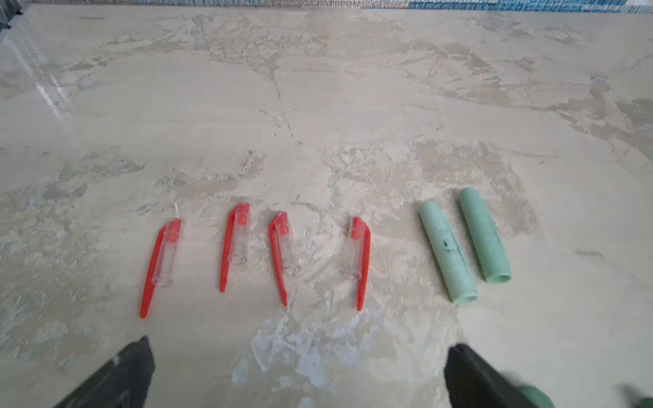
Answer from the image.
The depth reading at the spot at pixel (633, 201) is 0.245 m.
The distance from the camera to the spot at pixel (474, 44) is 0.354 m.
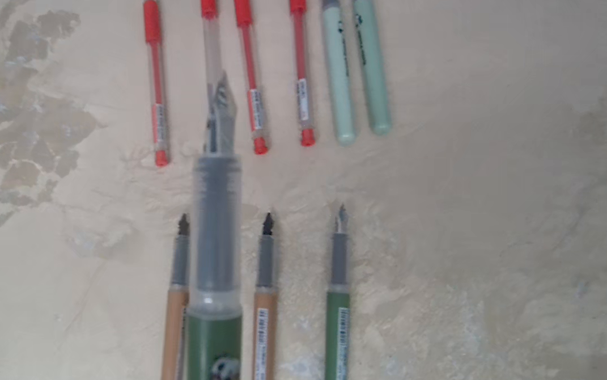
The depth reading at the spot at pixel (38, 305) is 0.212 m.
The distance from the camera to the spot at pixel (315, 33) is 0.260 m.
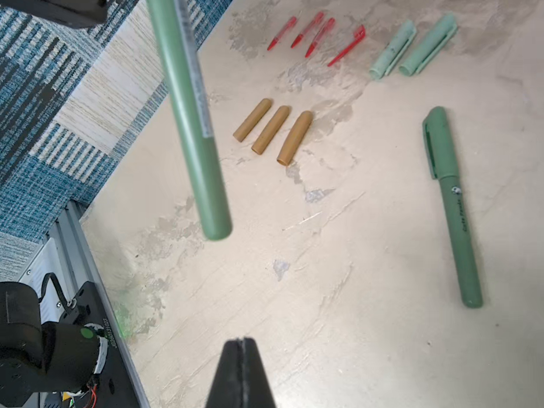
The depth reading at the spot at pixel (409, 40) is 0.289 m.
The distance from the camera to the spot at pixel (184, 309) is 0.302 m.
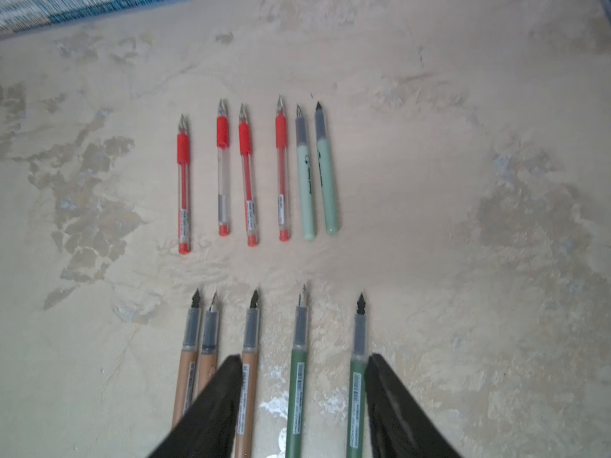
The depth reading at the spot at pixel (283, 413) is 0.194 m.
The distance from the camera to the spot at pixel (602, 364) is 0.176 m.
